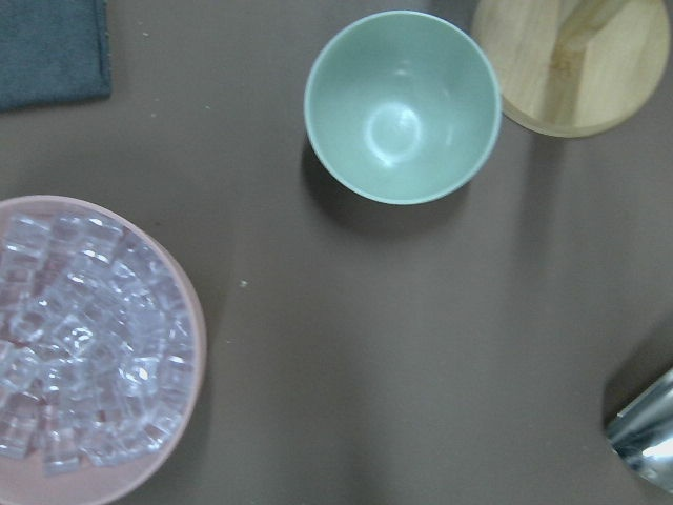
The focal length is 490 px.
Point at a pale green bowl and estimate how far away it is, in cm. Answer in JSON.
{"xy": [403, 94], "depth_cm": 38.1}
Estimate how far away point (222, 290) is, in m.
0.40
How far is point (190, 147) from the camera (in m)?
0.40
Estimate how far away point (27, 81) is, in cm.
39.7
